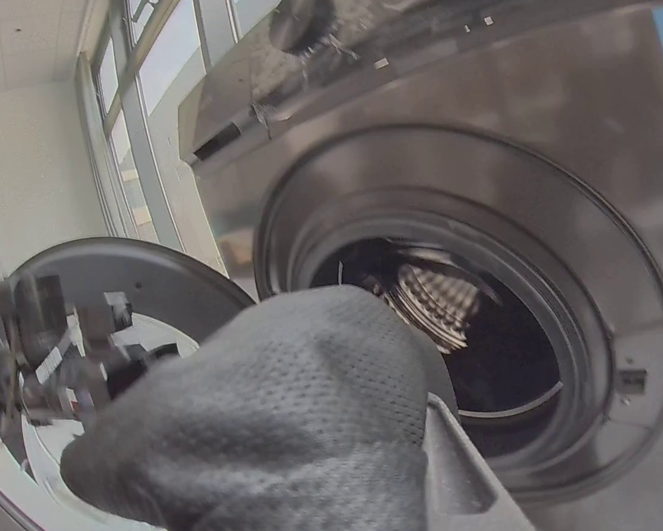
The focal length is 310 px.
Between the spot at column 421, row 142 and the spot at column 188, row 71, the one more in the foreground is the spot at column 421, row 142.
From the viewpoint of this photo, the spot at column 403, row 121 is 20 cm away.
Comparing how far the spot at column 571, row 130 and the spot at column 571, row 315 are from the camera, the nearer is the spot at column 571, row 130.
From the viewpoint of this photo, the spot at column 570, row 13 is 10 cm away.
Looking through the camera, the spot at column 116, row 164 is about 300 cm away.
